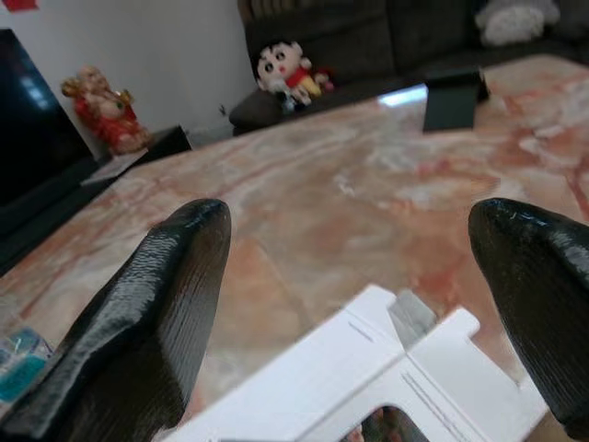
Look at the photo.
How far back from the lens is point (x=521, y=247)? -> 0.078 metres
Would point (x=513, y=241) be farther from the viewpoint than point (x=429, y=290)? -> No
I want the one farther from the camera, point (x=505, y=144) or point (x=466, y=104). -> Point (x=466, y=104)
